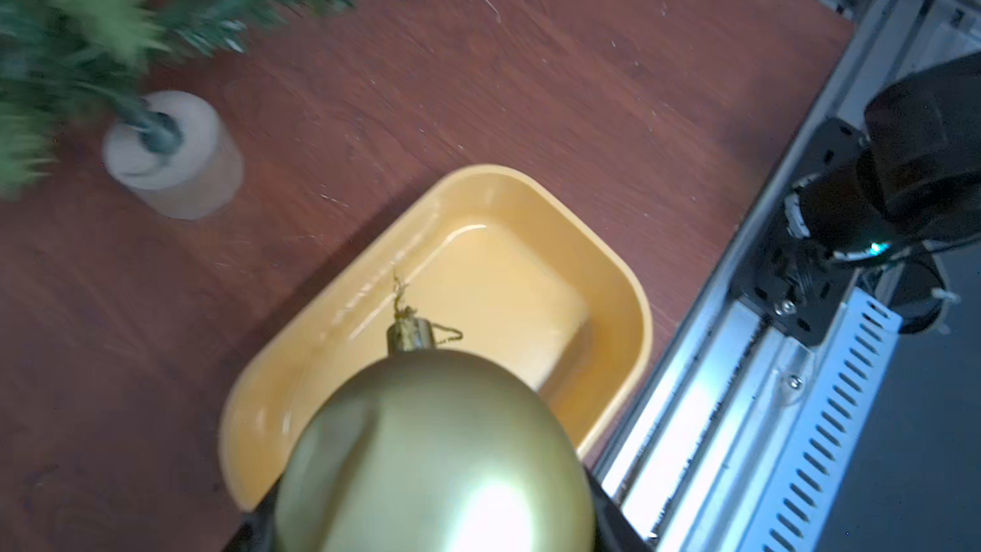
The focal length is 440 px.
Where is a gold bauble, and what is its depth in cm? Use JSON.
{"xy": [436, 503], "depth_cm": 6.4}
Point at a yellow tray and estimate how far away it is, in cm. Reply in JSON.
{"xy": [505, 269], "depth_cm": 33.8}
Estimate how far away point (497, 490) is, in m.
0.066
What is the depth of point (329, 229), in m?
0.343
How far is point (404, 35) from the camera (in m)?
0.406
